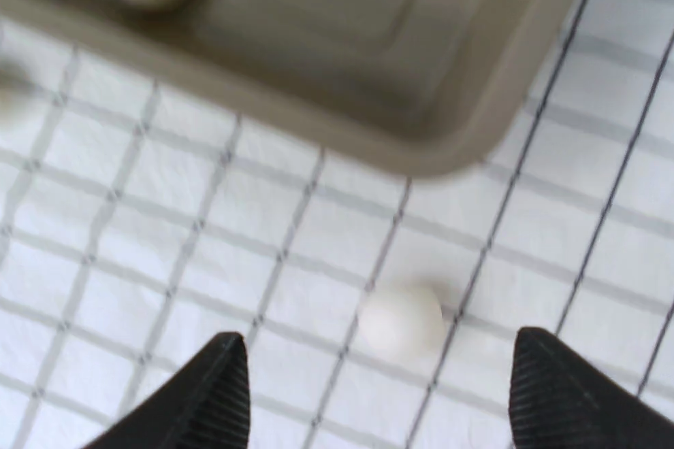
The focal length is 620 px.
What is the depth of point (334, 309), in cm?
31.9
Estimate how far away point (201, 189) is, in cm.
32.5
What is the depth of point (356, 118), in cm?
31.6
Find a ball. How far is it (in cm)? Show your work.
Position in the image: (402, 328)
Endpoints: (359, 327), (441, 319)
Apparent span = √((441 - 359)² + (327 - 319)²) = 82 px
True span ≈ 4.2 cm
Depth = focal length × true span / apparent span = 620 × 4.2 / 82 = 31.8 cm
